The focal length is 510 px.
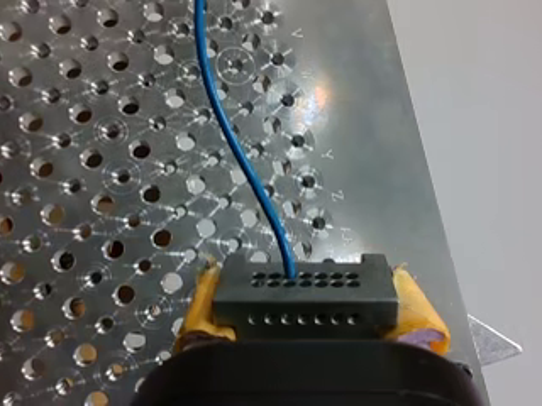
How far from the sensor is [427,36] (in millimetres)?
267

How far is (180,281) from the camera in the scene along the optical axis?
0.733 feet

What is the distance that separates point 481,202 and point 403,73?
0.08 metres

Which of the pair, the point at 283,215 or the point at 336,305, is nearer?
the point at 336,305

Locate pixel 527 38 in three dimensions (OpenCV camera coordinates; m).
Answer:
(0.142, -0.091, 0.279)

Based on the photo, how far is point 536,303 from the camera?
265 millimetres

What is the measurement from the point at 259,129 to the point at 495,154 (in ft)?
0.42

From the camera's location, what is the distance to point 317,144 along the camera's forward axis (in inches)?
9.50

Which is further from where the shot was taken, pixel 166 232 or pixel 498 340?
pixel 498 340

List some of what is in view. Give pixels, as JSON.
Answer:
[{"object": "black connector", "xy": [305, 296]}]

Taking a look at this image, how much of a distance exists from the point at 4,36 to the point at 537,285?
0.28 m

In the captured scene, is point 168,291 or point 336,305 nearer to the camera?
point 336,305

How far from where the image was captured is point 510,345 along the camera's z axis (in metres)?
0.26

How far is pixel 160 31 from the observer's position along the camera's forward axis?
23.5 centimetres

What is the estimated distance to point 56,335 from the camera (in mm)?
214

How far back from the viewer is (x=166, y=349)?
220mm

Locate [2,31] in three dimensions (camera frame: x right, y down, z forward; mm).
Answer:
(-113, -73, 224)

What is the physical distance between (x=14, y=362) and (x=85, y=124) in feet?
0.34
